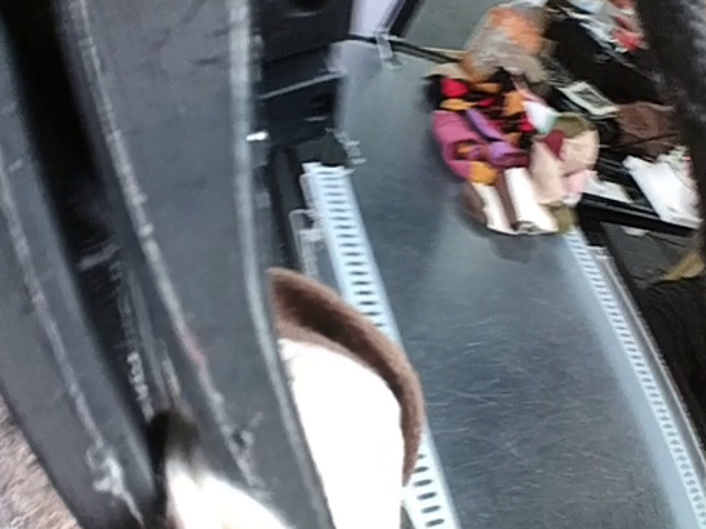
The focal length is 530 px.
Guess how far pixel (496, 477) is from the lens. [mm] The depth is 406 millimeters.
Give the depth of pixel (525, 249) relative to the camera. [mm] Roughly 625 millimeters.
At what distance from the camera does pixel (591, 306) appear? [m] Maybe 0.613 meters.
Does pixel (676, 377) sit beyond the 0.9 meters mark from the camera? nope
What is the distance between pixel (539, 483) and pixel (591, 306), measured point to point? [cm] My estimate is 27.3 centimeters.
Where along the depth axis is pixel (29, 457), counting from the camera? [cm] I'd estimate 27.3 centimeters.
